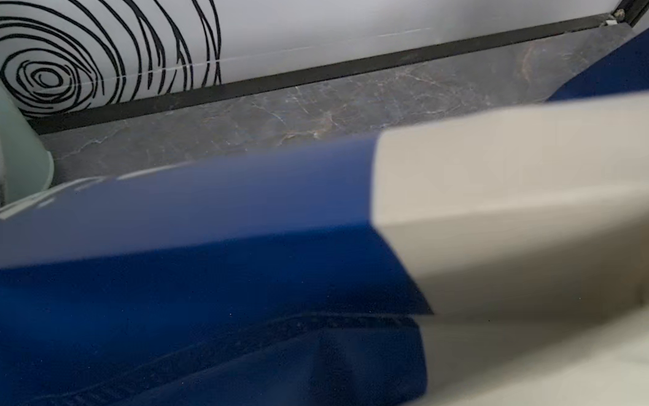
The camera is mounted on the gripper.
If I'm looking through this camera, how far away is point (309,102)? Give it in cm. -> 41.9
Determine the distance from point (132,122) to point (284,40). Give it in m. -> 0.168
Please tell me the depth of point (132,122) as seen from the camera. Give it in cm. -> 38.3
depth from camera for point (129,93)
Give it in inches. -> 16.5
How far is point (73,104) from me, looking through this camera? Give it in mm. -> 406
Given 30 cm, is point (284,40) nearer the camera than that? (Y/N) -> N.
